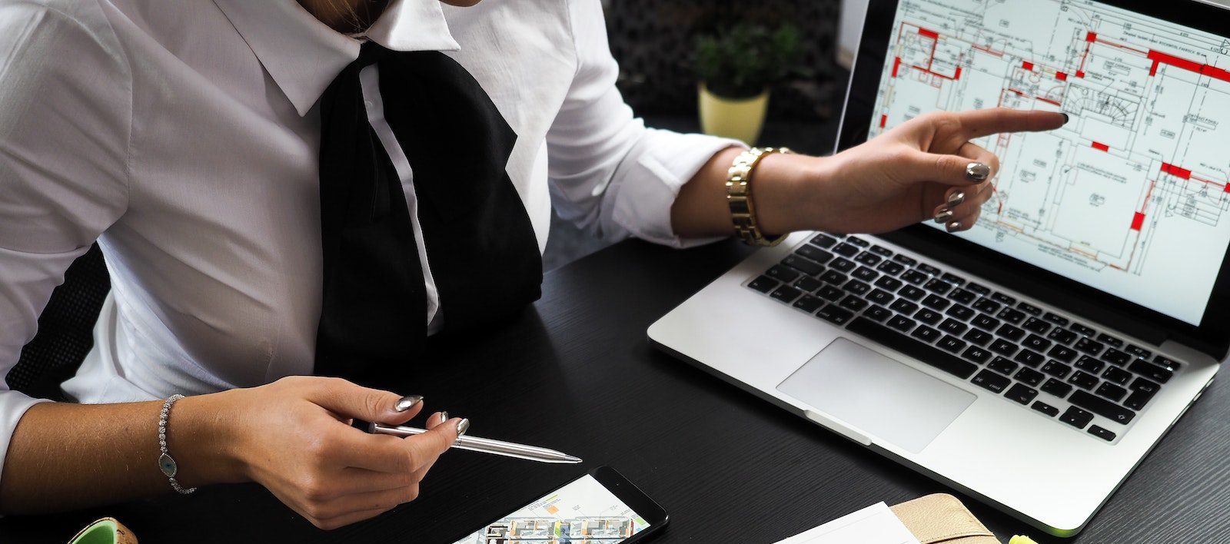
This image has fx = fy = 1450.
The range from the camera to the silver bracelet is 74.4 cm.
The silver ballpoint pen is at a depth of 75.5 cm.
Looking through the camera, the gold wristwatch is about 94.7 cm away.
The camera sees the keyboard key @ (913, 347) at a depth of 86.2 cm.
